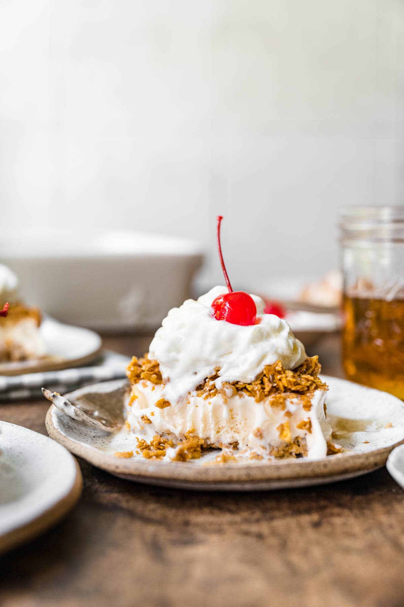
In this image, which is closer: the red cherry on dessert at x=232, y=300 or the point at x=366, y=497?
The point at x=366, y=497.
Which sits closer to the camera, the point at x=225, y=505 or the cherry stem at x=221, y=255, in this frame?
The point at x=225, y=505.
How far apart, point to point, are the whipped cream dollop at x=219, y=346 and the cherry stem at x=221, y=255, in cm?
5.1 cm.
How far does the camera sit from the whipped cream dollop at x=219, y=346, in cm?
39.7 cm.
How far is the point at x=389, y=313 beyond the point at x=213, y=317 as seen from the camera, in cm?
7.3 cm.
